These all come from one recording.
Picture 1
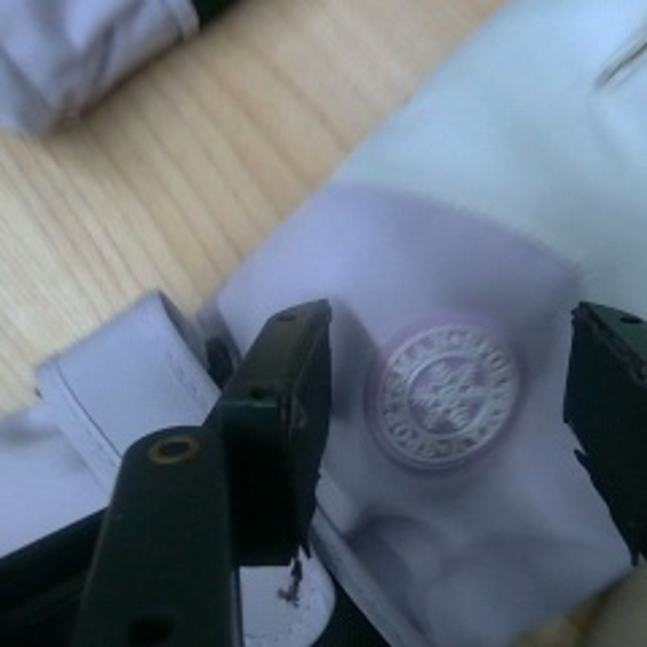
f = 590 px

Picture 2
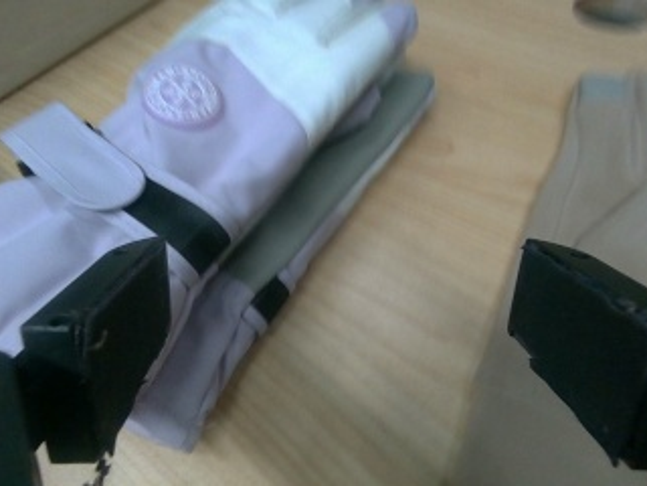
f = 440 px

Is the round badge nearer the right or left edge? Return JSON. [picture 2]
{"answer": "left"}
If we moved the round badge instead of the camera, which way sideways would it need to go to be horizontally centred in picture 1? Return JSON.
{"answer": "left"}
